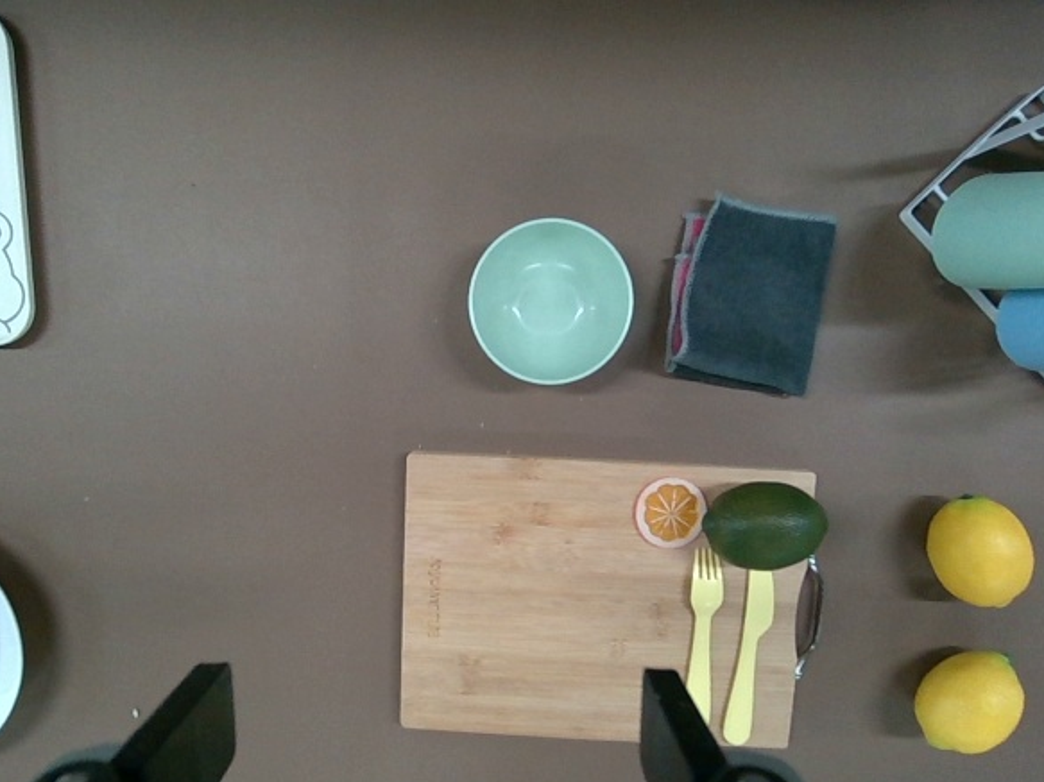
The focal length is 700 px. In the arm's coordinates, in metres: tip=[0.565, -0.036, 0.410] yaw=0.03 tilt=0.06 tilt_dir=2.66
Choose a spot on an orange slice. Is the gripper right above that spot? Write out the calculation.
Orange slice: at (670, 510)
Going straight down, the gripper lands at: (496, 462)
Error right in the picture: about 0.139 m
Error up in the picture: about -0.040 m
Picture right, in the arm's axes = (cos(yaw), sin(yaw)) = (cos(0.03), sin(0.03)) = (1.000, 0.030)
Picture up, in the arm's axes = (-sin(yaw), cos(yaw)) = (-0.030, 1.000)
Move = error right * picture right + error up * picture up = 0.139 * (1.000, 0.030) + (-0.040) * (-0.030, 1.000) = (0.140, -0.036) m
New position = tip + move = (0.565, -0.036) + (0.140, -0.036) = (0.705, -0.072) m
Distance to move = sqrt(0.140^2 + (-0.036)^2) = 0.145 m
Lined up (within 0.02 m)? 0.145 >= 0.02, so no
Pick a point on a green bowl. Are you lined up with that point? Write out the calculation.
Green bowl: at (550, 285)
Going straight down, the gripper lands at: (496, 462)
Error right in the picture: about 0.044 m
Error up in the picture: about 0.140 m
Picture right, in the arm's axes = (cos(yaw), sin(yaw)) = (cos(0.03), sin(0.03)) = (1.000, 0.030)
Picture up, in the arm's axes = (-sin(yaw), cos(yaw)) = (-0.030, 1.000)
Move = error right * picture right + error up * picture up = 0.044 * (1.000, 0.030) + 0.140 * (-0.030, 1.000) = (0.040, 0.141) m
New position = tip + move = (0.565, -0.036) + (0.040, 0.141) = (0.605, 0.105) m
Distance to move = sqrt(0.040^2 + 0.141^2) = 0.147 m
Lined up (within 0.02 m)? 0.147 >= 0.02, so no
